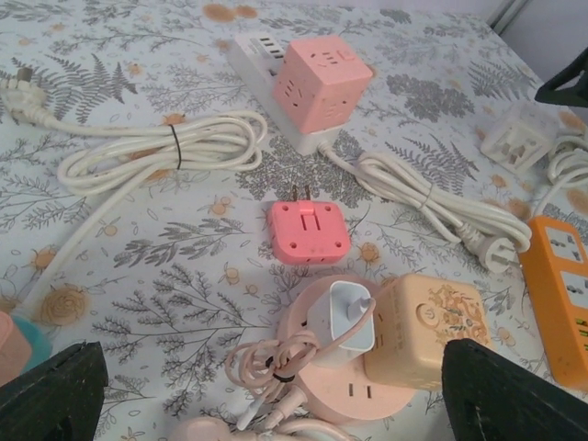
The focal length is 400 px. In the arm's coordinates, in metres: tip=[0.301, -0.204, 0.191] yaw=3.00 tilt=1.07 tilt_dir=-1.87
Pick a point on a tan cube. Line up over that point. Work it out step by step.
Tan cube: at (429, 312)
Going straight down, the gripper lands: below the picture
Error right in the picture ≈ 0.121 m
Error up in the picture ≈ 0.062 m
Picture right, in the arm's axes = (cos(yaw), sin(yaw)) = (cos(3.00), sin(3.00)) = (-0.990, 0.141)
Picture up, in the arm's axes = (-sin(yaw), cos(yaw)) = (-0.141, -0.990)
Move = error right · picture right + error up · picture up = 0.121 · (-0.990, 0.141) + 0.062 · (-0.141, -0.990) = (-0.129, -0.044) m
Target = tip + move = (0.301, -0.204) + (-0.129, -0.044) = (0.172, -0.248) m
Distance to move = √((-0.129)² + (-0.044)²) = 0.136 m
Lined up to begin with (within 0.02 m)? 0.136 ≥ 0.02, so no
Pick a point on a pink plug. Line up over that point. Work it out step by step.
Pink plug: at (323, 78)
Going straight down, the gripper lands: below the picture
Error right in the picture ≈ 0.071 m
Error up in the picture ≈ 0.259 m
Picture right, in the arm's axes = (cos(yaw), sin(yaw)) = (cos(3.00), sin(3.00)) = (-0.990, 0.141)
Picture up, in the arm's axes = (-sin(yaw), cos(yaw)) = (-0.141, -0.990)
Move = error right · picture right + error up · picture up = 0.071 · (-0.990, 0.141) + 0.259 · (-0.141, -0.990) = (-0.107, -0.246) m
Target = tip + move = (0.301, -0.204) + (-0.107, -0.246) = (0.194, -0.450) m
Distance to move = √((-0.107)² + (-0.246)²) = 0.268 m
Lined up to begin with (within 0.02 m)? 0.268 ≥ 0.02, so no
